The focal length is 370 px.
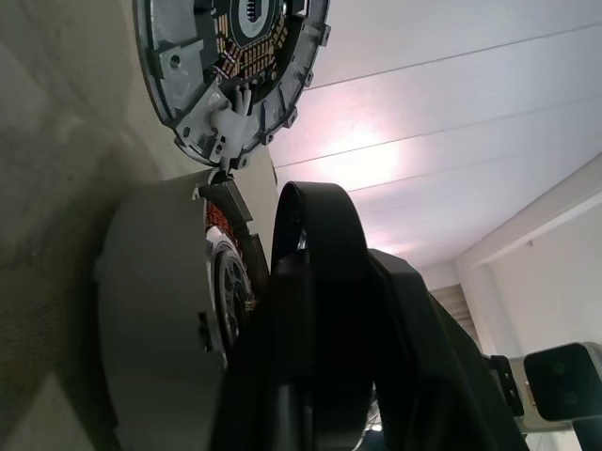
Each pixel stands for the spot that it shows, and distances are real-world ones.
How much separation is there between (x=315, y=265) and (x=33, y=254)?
61 millimetres

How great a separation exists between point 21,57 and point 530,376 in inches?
11.47

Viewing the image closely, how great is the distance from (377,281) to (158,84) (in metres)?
0.068

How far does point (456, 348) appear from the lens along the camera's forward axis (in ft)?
0.203

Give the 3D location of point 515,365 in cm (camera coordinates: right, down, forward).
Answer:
(14.2, 9.0, 24.3)

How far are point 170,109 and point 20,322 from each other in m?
0.059

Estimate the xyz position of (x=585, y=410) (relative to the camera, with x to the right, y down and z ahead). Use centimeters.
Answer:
(16.5, 10.6, 21.5)

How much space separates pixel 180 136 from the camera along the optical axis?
0.335 feet

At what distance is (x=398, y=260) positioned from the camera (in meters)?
0.081

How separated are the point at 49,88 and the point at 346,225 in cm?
8.2

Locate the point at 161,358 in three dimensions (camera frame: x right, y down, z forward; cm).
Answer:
(-3.2, 3.0, 8.6)

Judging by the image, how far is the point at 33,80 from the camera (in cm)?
8.8

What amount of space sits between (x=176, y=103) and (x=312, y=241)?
0.051 metres

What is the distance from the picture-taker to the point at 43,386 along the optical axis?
0.078m

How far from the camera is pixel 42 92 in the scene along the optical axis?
0.090m

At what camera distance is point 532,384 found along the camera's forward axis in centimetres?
23.3

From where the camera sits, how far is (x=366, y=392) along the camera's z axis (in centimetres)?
7.7

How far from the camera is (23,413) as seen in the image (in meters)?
0.073
